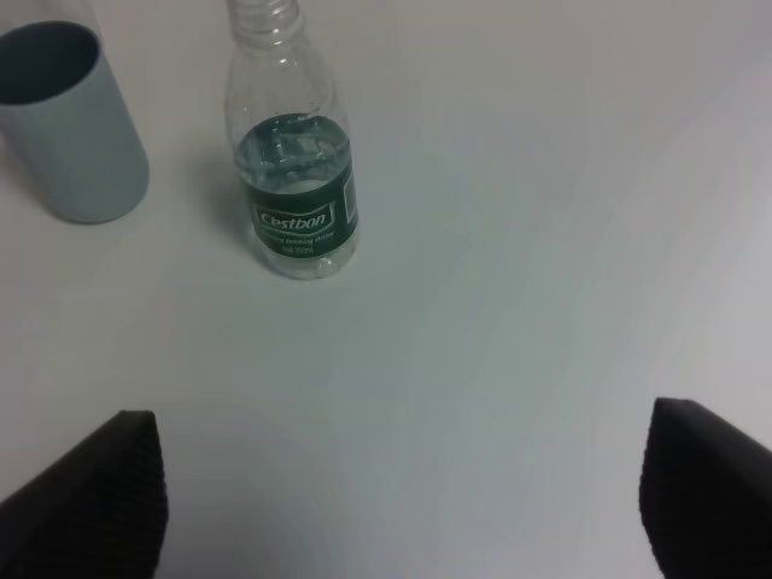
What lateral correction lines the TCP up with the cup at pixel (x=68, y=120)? Left 16.0 centimeters
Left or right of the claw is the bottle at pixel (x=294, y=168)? Left
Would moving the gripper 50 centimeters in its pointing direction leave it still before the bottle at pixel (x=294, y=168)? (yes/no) No
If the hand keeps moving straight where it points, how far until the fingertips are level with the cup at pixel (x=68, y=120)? 29.5 centimeters
